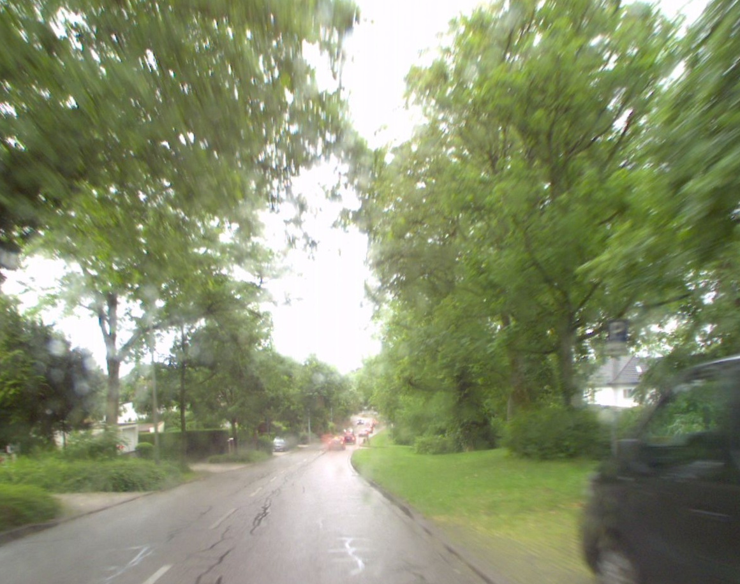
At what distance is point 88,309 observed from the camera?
26.1 m

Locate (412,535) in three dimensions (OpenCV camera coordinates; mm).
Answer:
(616, 3571, 8851)

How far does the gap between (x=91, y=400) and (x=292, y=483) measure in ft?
52.4

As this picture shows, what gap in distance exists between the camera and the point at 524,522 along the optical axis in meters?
9.52

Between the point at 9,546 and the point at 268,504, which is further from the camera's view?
the point at 268,504

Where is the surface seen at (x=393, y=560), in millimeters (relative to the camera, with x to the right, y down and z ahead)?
(267, 3142, 6997)

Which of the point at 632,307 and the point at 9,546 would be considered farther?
the point at 632,307

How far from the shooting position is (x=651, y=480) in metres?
4.31

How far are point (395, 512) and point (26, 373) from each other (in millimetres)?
19491

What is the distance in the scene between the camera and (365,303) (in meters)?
22.2

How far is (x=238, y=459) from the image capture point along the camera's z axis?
44.2 meters

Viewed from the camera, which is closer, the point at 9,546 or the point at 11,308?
the point at 9,546

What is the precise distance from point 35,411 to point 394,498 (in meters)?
21.4

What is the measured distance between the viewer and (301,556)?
7127mm

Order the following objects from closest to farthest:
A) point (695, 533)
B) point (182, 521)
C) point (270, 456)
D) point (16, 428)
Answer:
point (695, 533), point (182, 521), point (16, 428), point (270, 456)

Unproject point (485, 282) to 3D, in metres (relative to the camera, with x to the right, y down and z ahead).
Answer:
(2.89, -0.14, 16.93)

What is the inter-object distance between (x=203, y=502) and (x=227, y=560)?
7.55 meters

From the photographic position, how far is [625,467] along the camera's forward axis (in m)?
4.40

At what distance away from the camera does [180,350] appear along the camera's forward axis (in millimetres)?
33526

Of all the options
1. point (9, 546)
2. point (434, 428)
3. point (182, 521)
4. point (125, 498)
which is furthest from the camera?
point (434, 428)

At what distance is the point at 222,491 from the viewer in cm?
1726

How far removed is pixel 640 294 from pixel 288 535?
6771 mm

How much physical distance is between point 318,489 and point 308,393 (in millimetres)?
57500
